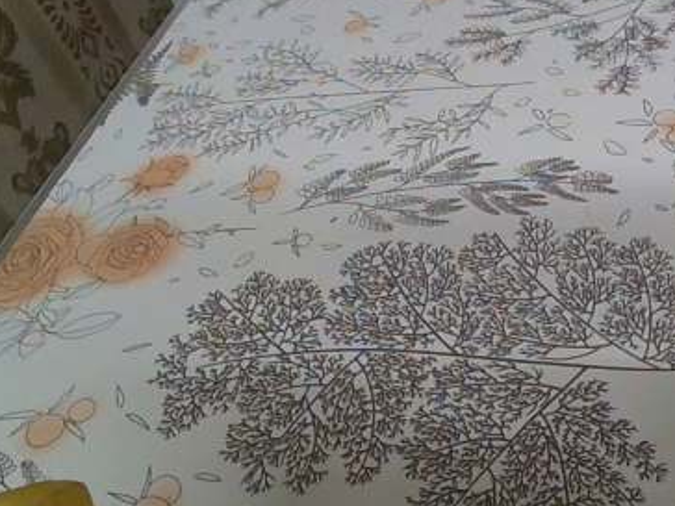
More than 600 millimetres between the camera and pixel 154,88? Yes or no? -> no
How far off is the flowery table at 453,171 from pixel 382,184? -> approximately 25 millimetres
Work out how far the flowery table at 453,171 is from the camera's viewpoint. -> approximately 245 millimetres
